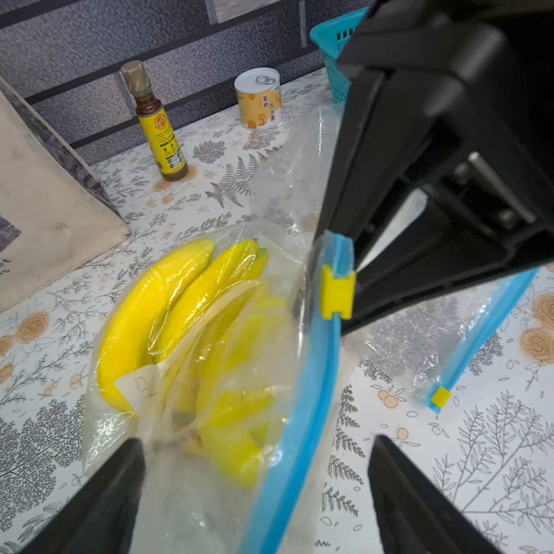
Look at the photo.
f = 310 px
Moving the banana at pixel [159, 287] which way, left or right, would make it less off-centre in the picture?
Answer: right
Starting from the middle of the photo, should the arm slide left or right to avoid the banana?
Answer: right
